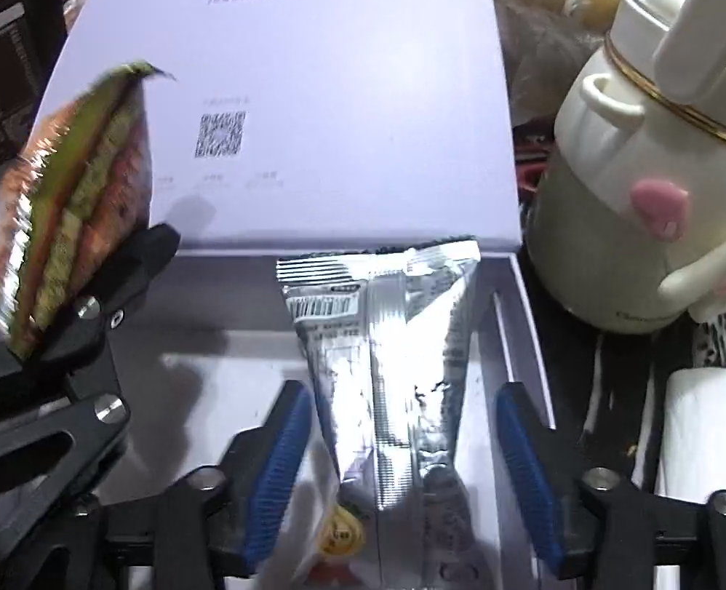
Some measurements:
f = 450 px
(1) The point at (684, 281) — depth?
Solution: 11.5 centimeters
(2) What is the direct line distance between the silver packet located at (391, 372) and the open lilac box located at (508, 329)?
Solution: 6.9 centimeters
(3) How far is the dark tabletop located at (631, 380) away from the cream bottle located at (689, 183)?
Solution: 10.6 centimeters
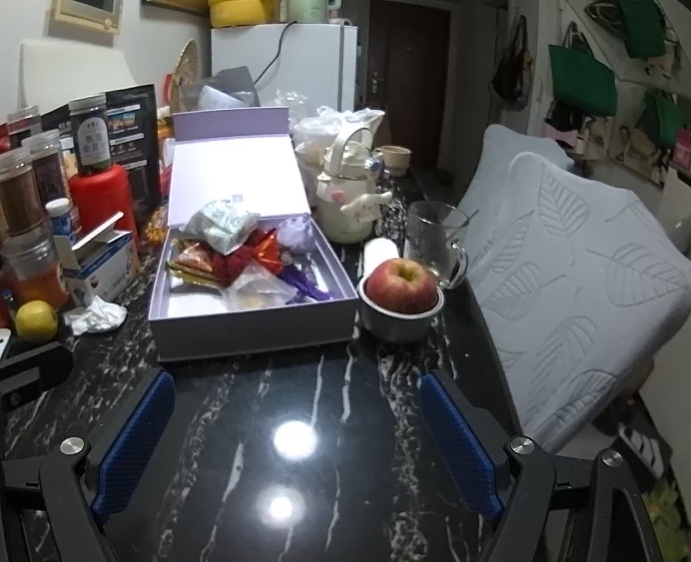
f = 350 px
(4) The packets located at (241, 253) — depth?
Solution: 43.6 centimeters
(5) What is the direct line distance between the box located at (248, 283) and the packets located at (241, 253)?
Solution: 5.8 centimeters
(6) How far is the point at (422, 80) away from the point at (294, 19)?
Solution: 298.3 centimeters
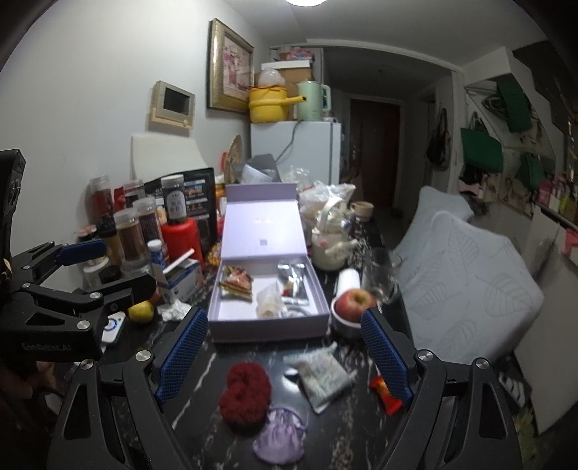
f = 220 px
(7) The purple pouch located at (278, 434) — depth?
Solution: 20.4 centimeters
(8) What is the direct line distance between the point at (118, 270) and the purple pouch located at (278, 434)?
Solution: 46.0 centimeters
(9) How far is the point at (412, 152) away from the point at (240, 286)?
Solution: 361.2 centimeters
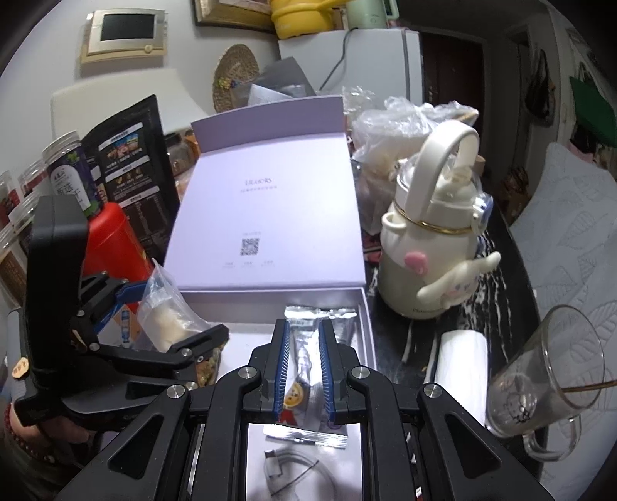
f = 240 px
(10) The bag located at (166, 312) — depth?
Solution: 16.5 centimeters
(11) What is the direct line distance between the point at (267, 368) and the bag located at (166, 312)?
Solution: 12.6 centimeters
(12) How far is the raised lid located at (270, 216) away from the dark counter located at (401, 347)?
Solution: 19.6 centimeters
